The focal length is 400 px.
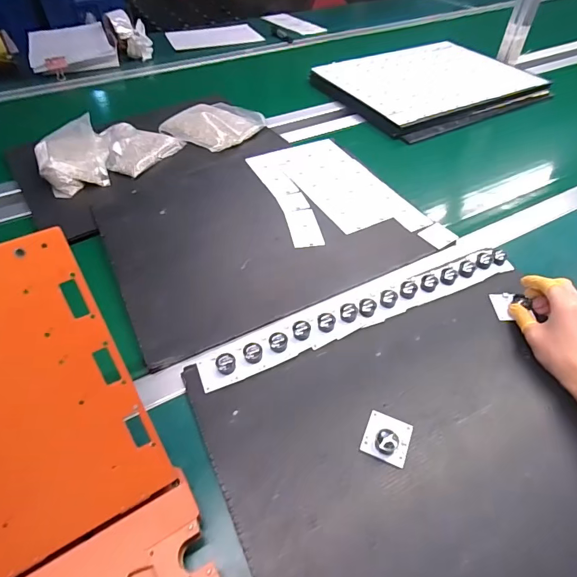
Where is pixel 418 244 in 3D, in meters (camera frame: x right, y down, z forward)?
(0.202, -0.069, 0.621)

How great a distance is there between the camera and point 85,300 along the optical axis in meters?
0.32

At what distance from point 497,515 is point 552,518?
0.05m

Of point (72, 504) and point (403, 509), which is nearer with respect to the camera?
point (72, 504)

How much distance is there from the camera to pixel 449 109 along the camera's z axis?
2.881 feet

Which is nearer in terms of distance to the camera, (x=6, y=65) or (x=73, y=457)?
(x=73, y=457)

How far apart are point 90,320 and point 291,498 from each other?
0.795 ft

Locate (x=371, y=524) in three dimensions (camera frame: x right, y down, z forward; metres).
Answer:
(0.074, 0.212, 0.359)

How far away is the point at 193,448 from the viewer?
40.3cm

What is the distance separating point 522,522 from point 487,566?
2.21 inches

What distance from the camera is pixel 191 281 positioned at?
1.863 ft

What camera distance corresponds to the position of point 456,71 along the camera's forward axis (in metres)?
1.01

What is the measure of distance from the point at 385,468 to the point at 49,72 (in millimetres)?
1208

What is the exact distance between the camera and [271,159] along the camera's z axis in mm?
761

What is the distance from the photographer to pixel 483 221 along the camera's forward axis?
2.159 ft

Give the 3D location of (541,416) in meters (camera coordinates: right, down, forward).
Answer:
(0.272, 0.138, 0.431)

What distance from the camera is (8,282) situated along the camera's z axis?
30.0cm

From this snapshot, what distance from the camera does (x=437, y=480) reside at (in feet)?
1.27

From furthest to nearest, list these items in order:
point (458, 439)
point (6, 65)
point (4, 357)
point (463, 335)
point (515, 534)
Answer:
1. point (6, 65)
2. point (463, 335)
3. point (458, 439)
4. point (515, 534)
5. point (4, 357)

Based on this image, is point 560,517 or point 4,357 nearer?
point 4,357

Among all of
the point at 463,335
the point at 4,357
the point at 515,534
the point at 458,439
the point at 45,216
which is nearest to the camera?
the point at 4,357

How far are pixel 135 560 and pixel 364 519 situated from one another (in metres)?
0.20

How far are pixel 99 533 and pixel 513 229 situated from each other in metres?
0.69
